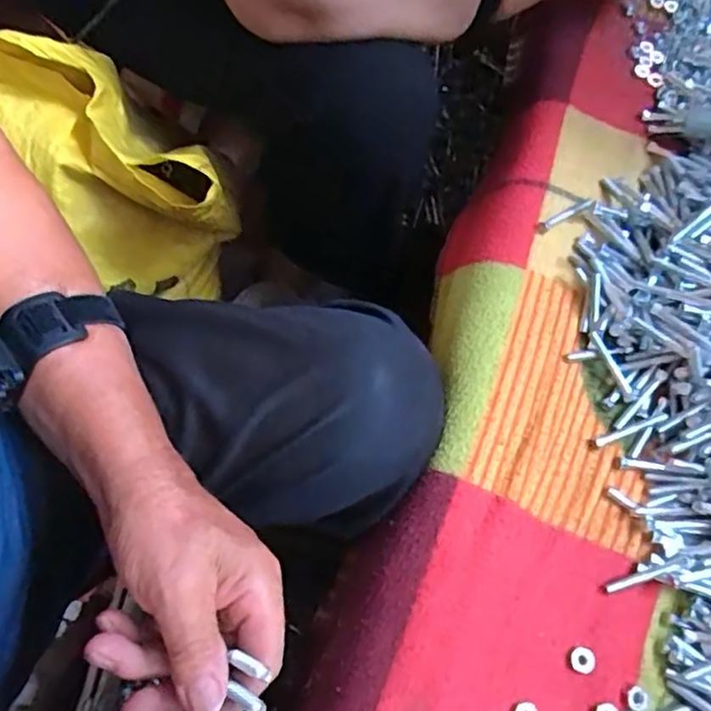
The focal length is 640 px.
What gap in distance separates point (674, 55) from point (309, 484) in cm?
54.2

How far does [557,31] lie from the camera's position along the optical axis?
616 mm

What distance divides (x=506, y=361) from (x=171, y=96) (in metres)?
0.51

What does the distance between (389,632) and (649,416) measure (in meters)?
0.24

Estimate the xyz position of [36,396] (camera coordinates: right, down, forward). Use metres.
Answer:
(-0.178, 0.023, 0.359)

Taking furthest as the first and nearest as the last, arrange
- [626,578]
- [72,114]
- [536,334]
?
[72,114] → [536,334] → [626,578]

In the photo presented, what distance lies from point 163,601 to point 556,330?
13.04 inches

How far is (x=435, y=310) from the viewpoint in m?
0.53

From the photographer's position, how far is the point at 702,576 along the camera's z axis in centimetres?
42.1

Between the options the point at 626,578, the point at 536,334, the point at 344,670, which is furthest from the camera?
the point at 536,334

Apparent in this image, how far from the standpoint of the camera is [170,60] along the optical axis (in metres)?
0.68

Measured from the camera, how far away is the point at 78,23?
68.7 centimetres

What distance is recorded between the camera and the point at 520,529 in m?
0.42

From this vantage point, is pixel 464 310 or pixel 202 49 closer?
pixel 464 310

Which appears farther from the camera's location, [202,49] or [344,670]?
[202,49]

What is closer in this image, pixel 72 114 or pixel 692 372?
pixel 692 372

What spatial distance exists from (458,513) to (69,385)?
0.808 ft

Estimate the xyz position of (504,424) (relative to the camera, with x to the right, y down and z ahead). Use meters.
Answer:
(0.103, 0.048, 0.446)

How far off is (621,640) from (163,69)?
0.68 metres

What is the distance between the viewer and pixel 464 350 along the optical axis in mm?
472

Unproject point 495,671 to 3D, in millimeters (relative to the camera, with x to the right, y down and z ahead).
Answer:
(85, 192, 390)

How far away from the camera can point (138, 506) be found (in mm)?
329

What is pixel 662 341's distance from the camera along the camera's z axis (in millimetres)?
470
